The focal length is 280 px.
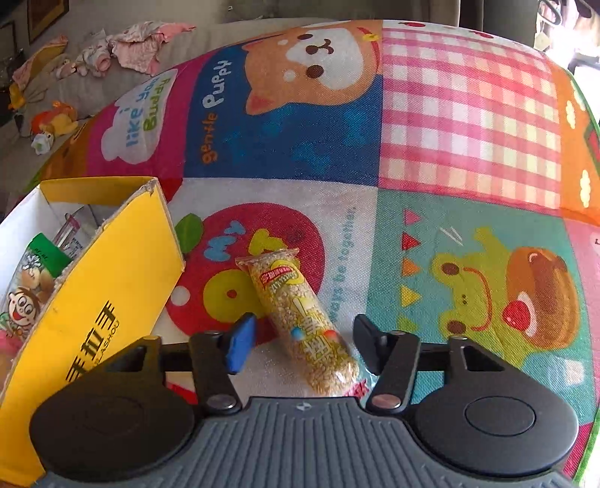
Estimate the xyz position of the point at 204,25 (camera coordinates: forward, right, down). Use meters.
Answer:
(0.730, -0.365, -0.844)

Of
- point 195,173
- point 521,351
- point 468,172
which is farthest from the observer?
point 195,173

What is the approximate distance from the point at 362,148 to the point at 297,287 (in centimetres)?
14.4

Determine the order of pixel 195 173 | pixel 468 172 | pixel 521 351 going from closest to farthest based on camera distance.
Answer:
pixel 521 351 → pixel 468 172 → pixel 195 173

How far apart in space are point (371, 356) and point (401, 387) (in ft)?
0.136

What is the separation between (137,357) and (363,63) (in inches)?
10.75

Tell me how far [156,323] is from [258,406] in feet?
0.459

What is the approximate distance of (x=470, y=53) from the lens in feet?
0.613

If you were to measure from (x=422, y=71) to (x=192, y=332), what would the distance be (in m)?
0.282

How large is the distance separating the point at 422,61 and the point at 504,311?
225mm

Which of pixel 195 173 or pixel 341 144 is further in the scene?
pixel 195 173

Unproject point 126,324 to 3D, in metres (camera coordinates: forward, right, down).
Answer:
(0.134, -0.102, 0.040)

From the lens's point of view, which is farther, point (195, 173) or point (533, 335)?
point (195, 173)

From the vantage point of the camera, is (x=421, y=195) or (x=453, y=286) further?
(x=421, y=195)

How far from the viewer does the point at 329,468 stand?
0.039 m

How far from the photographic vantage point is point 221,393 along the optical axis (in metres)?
0.060

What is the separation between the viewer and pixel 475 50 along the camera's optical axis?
186 millimetres

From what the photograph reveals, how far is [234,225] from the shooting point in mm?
228

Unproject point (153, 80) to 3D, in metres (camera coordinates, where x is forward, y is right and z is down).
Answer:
(0.282, -0.201, -0.232)

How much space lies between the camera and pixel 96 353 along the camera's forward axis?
0.358ft

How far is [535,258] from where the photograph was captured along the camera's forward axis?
0.590 feet

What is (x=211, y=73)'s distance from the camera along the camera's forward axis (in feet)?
0.814

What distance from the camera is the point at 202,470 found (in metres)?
0.036
